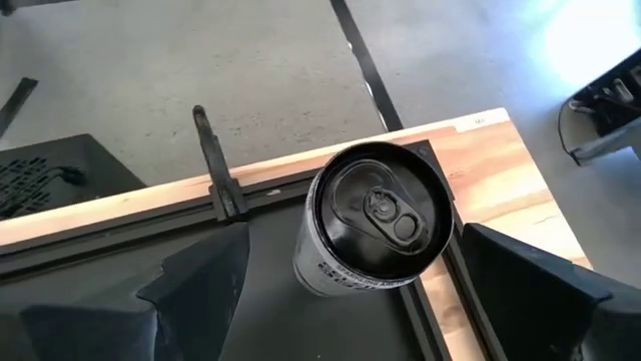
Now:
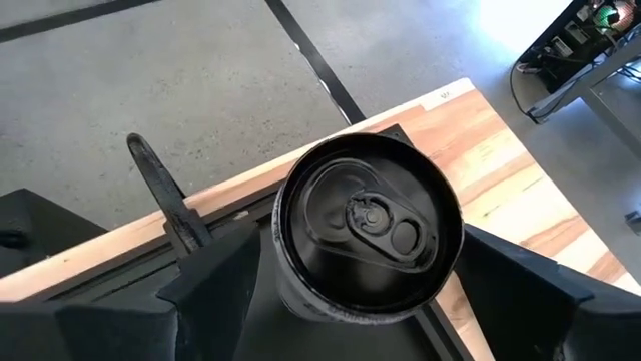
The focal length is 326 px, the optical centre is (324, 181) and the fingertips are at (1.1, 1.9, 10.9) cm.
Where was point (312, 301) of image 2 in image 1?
[326, 259]
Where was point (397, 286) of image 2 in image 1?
[391, 262]
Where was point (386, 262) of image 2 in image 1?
[387, 243]
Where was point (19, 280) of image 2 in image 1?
[80, 210]
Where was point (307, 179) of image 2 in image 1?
[339, 171]
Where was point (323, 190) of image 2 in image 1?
[350, 180]
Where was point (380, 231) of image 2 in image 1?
[387, 219]
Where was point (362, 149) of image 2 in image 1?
[387, 156]
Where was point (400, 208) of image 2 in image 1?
[406, 205]
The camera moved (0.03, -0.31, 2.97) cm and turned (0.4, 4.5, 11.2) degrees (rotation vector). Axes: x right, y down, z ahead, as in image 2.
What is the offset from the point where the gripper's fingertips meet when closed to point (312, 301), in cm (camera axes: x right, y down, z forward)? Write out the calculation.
Same point in image 1: (326, 259)
Lens distortion: small
Without the rotation = (326, 259) rotated by (-0.4, -4.5, -11.2) degrees = (316, 262)
Disparity in y = 262 − 301 = -39 px
Pixels from centre = 262 − 181 = 81 px
Depth = (focal length × move down − pixels from centre × move ahead) / disparity = (326 × (-0.31) − 81 × 2.97) / (-39) = (-101.06 − 240.57) / (-39) = -341.63 / (-39) = 8.8 cm
Right of the camera = (x − centre x) × depth / focal length = (312 − 324) × 8.8 / 326 = -0.3 cm
Down from the camera = (y − centre y) × depth / focal length = (301 − 181) × 8.8 / 326 = 3.2 cm
Offset = (right, down, depth) − fingertips = (-0.3, 3.2, 8.8) − (1.1, 1.9, 10.9) = (-1.4, 1.3, -2.1) cm
Is that point where the fingertips would close? yes
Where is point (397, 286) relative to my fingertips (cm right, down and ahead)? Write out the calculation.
Same point in image 1: (391, 262)
Lens distortion: small
Without the rotation = (391, 262) rotated by (-0.4, -4.5, -11.2) degrees = (379, 251)
Disparity in y = 251 − 286 = -35 px
Pixels from centre = 251 − 181 = 70 px
Depth = (focal length × move down − pixels from centre × move ahead) / disparity = (326 × (-0.31) − 70 × 2.97) / (-35) = (-101.06 − 207.9) / (-35) = -308.96 / (-35) = 8.8 cm
Right of the camera = (x − centre x) × depth / focal length = (397 − 324) × 8.8 / 326 = 2.0 cm
Down from the camera = (y − centre y) × depth / focal length = (286 − 181) × 8.8 / 326 = 2.8 cm
Offset = (right, down, depth) − fingertips = (2.0, 2.8, 8.8) − (1.1, 1.9, 10.9) = (0.9, 0.9, -2.1) cm
Is that point where the fingertips would close? yes
